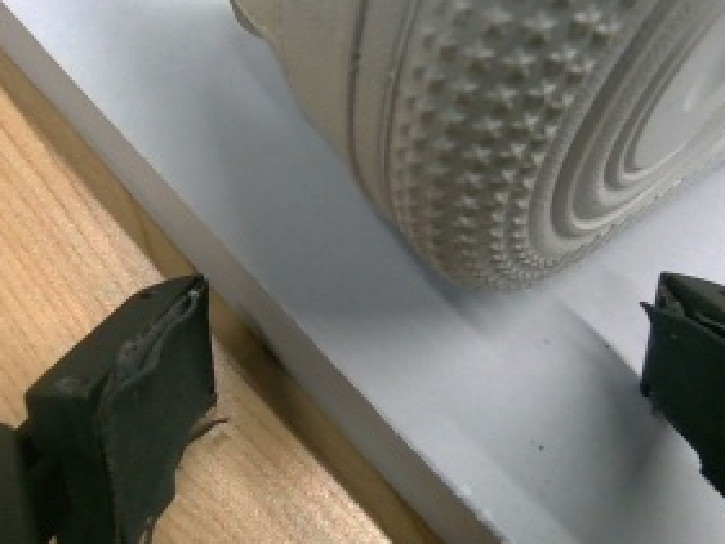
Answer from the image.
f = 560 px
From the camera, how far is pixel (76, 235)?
Around 11.6cm.
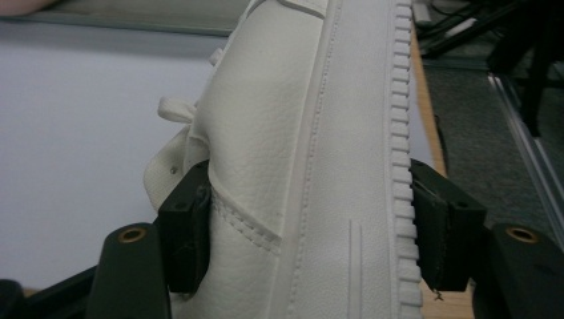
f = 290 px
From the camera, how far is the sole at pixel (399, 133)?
Around 8.6cm.
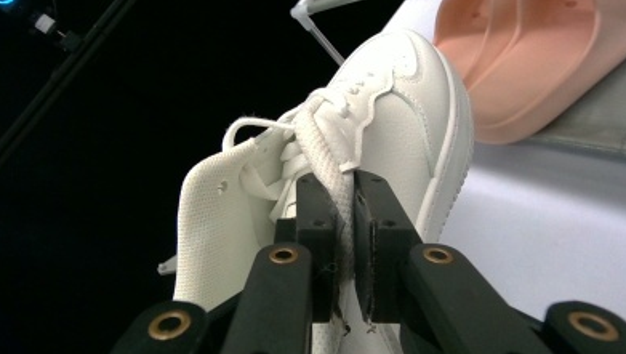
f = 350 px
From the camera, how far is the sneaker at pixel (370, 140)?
Around 14.0cm.
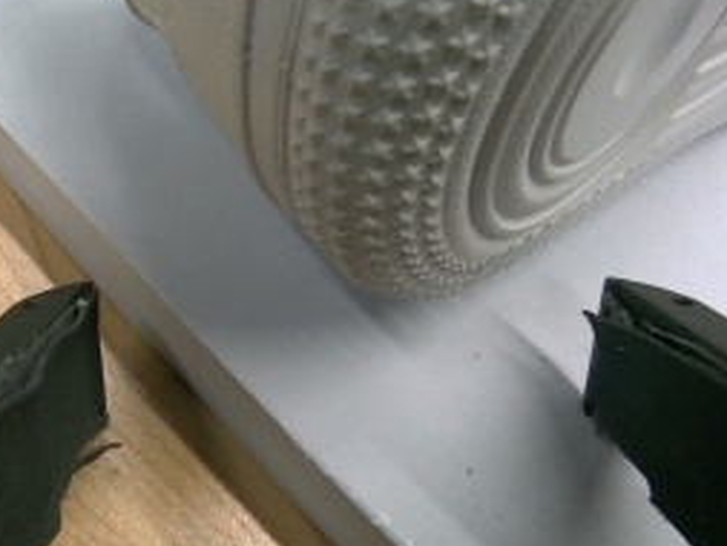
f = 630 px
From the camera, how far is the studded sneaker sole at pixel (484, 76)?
Around 5.6cm.
